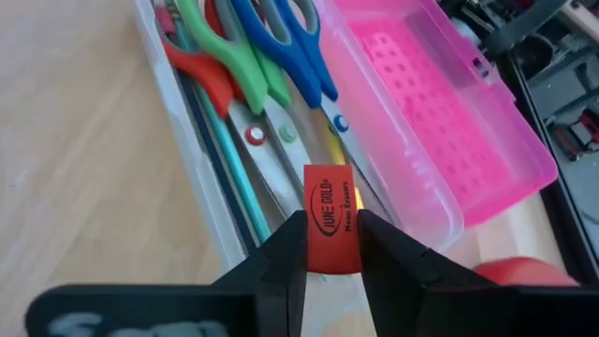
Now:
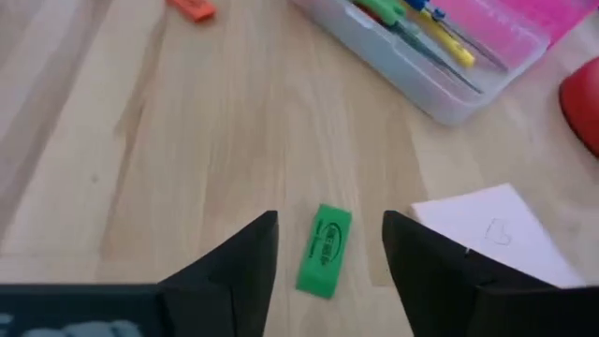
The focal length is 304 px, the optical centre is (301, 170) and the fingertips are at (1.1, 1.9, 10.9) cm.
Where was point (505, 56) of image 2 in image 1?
[408, 219]
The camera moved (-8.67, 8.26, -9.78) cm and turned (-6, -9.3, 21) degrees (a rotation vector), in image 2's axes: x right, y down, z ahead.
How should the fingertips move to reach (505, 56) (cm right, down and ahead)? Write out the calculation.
Match in image 1: (408, 219)
Lens distortion: small
Corrected for the turn = (408, 219) rotated by (6, 9.3, -21) degrees = (471, 136)
Shift in y = 136 - 56 = 80 px
Pixels from centre = 136 - 170 = -34 px
Depth = (focal length * move down - pixels from centre * move ahead) / shift = (304 * 8.26 - (-34) * (-9.78)) / 80 = (2511.04 - 332.52) / 80 = 2178.52 / 80 = 27.2 cm
Right of the camera ~ 18.6 cm
Down from the camera ~ -10.3 cm
Offset = (right, down, depth) - fingertips = (18.6, -10.3, 27.2) - (1.1, 1.9, 10.9) = (17.5, -12.2, 16.3) cm
Between the fingers? no
